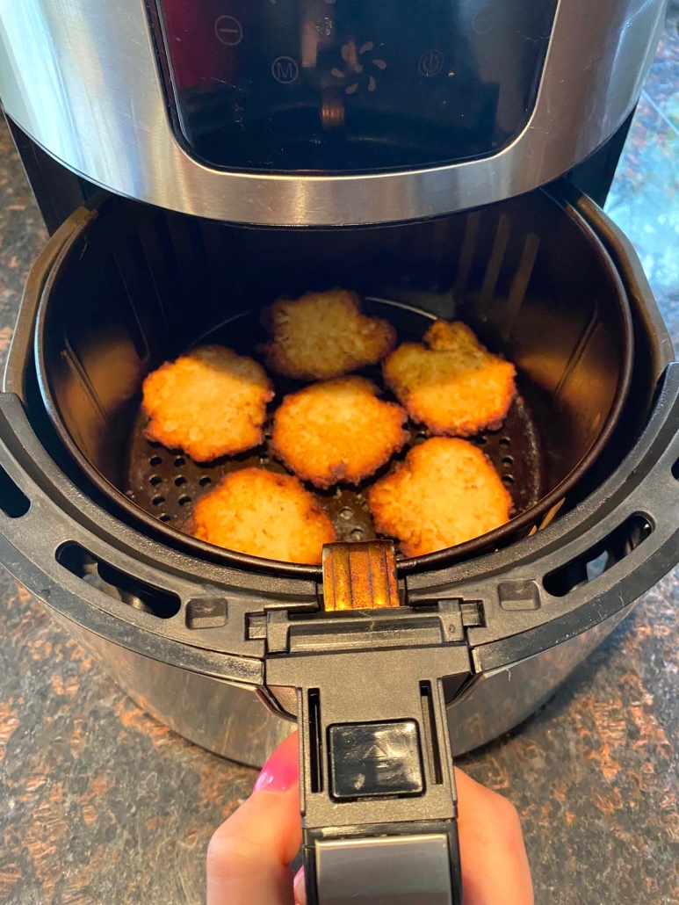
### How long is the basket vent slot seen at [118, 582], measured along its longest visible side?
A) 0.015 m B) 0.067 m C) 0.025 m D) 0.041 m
D) 0.041 m

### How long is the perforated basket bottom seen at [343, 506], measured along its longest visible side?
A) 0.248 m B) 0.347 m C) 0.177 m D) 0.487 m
C) 0.177 m

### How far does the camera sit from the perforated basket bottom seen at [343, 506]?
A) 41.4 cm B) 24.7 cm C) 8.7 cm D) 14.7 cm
A) 41.4 cm

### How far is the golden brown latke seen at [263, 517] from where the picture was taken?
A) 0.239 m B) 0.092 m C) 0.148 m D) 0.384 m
D) 0.384 m

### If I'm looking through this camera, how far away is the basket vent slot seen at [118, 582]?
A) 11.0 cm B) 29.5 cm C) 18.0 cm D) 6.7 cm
B) 29.5 cm

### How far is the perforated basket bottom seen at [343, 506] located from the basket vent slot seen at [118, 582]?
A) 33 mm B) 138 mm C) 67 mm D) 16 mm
B) 138 mm

